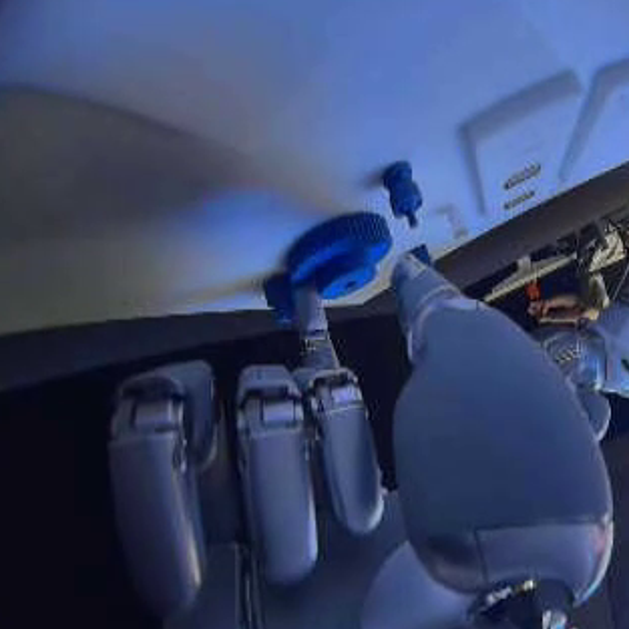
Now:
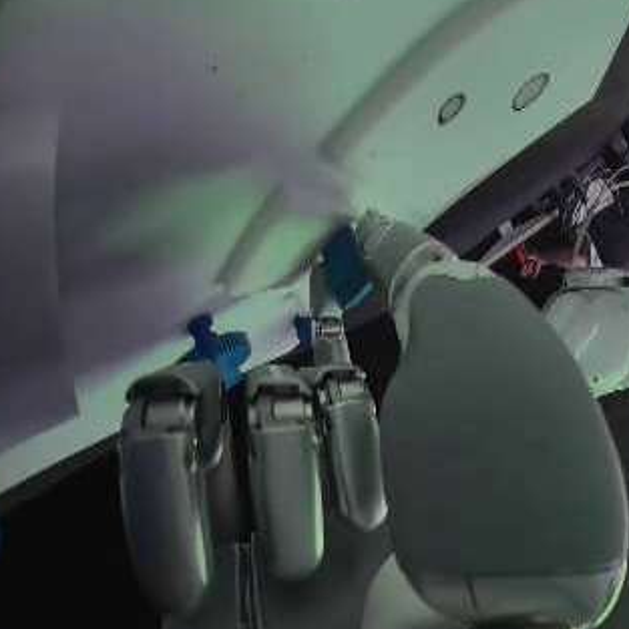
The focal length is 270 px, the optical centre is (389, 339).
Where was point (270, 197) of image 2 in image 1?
[556, 80]
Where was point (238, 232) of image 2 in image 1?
[519, 88]
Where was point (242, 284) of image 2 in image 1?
[482, 145]
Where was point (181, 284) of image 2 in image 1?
[451, 96]
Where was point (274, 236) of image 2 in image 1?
[541, 113]
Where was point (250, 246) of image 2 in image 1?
[519, 109]
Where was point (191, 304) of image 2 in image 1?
[419, 136]
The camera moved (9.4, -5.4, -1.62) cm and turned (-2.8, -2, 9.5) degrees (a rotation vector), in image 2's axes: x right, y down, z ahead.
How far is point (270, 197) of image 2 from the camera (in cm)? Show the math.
Same point in image 1: (556, 80)
Lens distortion: too large to triangulate
Depth ≈ 8.4 cm
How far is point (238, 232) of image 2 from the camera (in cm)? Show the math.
Same point in image 1: (519, 88)
Lens distortion: too large to triangulate
Depth ≈ 8.8 cm
